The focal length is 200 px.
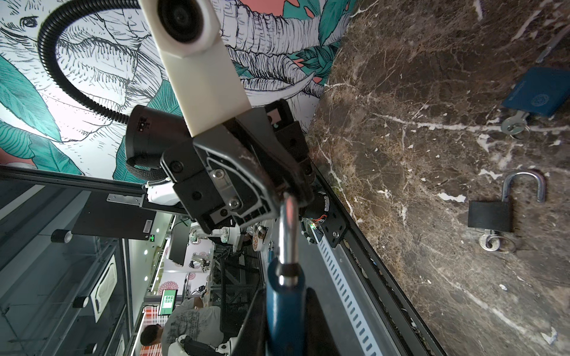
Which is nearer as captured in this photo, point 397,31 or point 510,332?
point 510,332

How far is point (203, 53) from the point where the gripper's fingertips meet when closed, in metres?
0.137

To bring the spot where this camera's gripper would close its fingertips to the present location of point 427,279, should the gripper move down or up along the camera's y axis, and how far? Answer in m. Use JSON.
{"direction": "down", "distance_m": 0.066}

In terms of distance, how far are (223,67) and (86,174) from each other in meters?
0.785

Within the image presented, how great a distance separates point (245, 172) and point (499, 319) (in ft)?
0.940

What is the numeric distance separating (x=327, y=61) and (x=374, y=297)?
0.614 meters

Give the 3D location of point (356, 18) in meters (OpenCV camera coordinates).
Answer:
(0.185, -0.391, 0.501)

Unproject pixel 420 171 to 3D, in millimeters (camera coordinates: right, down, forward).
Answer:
(201, -18, 292)

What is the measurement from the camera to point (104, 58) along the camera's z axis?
0.506m

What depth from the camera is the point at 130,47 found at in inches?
19.96

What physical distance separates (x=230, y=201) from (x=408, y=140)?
0.308 m

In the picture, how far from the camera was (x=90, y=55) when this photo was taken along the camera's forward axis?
0.496m

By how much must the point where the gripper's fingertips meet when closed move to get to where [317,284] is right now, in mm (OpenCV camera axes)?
(85, 176, 392)

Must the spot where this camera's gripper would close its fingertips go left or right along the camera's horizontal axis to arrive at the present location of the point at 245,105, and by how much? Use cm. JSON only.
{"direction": "left", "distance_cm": 2.7}

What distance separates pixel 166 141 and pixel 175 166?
80 mm

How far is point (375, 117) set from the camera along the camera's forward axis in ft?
1.280

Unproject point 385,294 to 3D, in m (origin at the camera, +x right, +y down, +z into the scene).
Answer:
(0.162, 0.162, 0.315)

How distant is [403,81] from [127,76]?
66.3cm

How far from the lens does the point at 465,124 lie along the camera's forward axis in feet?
0.811

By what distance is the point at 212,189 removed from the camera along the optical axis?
0.144 m

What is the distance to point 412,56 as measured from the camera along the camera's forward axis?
33.1 cm

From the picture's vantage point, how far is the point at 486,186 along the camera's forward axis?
0.221 metres

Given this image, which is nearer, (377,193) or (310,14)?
(377,193)

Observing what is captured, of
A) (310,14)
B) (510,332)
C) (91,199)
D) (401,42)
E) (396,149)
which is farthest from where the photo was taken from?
(91,199)

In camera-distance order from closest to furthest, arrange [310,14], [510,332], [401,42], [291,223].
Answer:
[291,223] → [510,332] → [401,42] → [310,14]

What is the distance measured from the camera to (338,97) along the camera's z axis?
52.1 centimetres

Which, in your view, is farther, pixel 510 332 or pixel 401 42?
pixel 401 42
